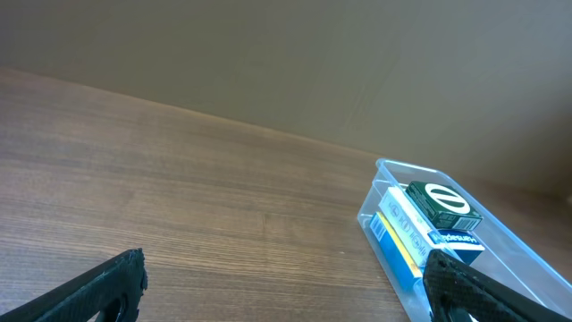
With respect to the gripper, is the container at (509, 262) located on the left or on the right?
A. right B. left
A
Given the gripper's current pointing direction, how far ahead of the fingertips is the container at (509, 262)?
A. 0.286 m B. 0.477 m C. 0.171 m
C
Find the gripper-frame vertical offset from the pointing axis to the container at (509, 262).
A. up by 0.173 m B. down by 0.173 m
B
